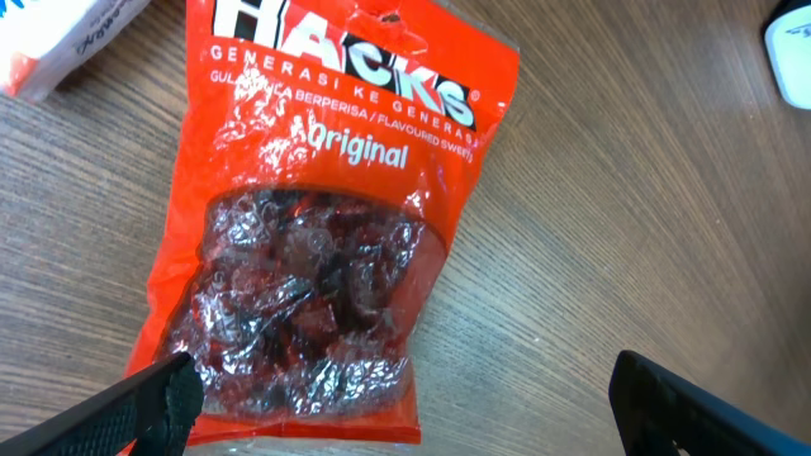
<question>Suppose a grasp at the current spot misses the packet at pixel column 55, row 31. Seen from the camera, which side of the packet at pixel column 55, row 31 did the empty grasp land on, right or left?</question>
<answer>right</answer>
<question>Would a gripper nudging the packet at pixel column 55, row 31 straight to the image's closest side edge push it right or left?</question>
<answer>left</answer>
